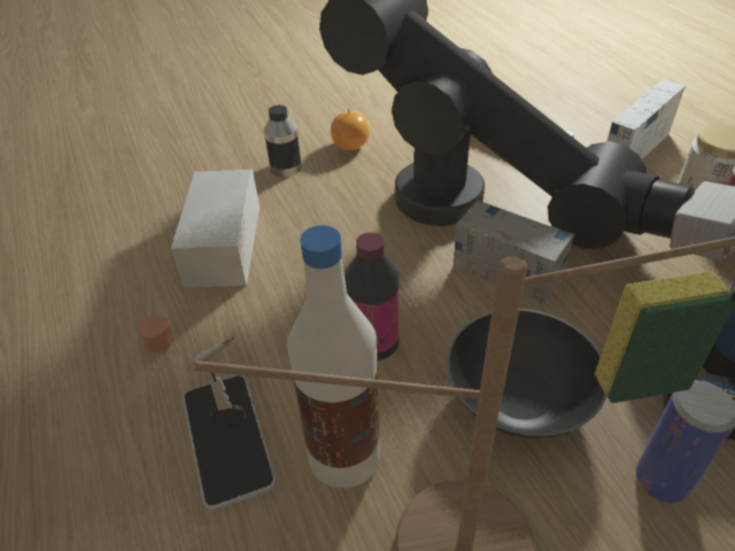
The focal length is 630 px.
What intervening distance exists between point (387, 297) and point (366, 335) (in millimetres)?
171

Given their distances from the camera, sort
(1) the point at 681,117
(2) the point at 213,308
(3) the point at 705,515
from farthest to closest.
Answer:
(1) the point at 681,117 → (2) the point at 213,308 → (3) the point at 705,515

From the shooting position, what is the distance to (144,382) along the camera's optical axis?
2.449 ft

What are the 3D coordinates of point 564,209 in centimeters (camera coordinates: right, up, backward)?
(26.4, 8.9, -84.8)

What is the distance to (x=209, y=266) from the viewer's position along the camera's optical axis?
834mm

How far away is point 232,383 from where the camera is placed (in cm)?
73.1

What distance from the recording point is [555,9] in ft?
4.93

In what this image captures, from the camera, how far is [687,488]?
59.6cm

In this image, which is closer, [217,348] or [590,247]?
[217,348]

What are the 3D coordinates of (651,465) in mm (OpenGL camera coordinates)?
(270, -181, -601)

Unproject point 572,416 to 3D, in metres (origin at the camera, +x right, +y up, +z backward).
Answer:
(0.218, -0.150, -0.673)

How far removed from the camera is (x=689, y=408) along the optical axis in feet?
1.77

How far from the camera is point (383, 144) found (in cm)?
110.4

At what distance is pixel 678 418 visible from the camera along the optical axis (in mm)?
545

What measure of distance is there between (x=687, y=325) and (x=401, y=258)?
50.9 centimetres

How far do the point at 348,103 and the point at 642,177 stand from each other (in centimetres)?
59.0

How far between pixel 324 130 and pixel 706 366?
0.73m

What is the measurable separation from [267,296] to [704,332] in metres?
0.56

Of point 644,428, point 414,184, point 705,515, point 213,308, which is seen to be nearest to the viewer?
point 705,515

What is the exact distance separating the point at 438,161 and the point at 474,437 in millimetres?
516

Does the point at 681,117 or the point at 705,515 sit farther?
the point at 681,117

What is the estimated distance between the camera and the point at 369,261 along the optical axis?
671 millimetres
